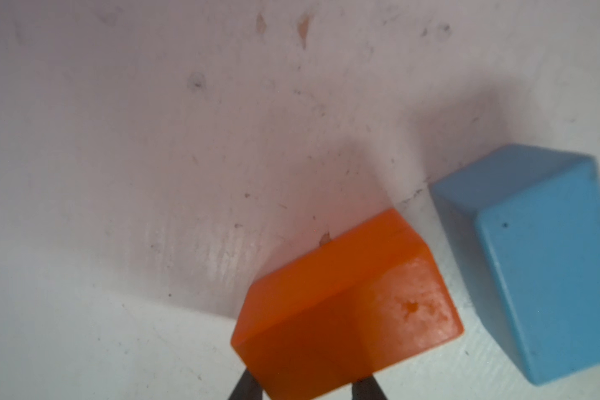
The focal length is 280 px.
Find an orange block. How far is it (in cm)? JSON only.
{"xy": [356, 306], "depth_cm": 7.0}
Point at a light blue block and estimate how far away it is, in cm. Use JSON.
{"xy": [521, 206], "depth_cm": 6.6}
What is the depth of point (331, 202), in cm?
9.6
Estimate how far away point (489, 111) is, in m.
0.084
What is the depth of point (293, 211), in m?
0.097
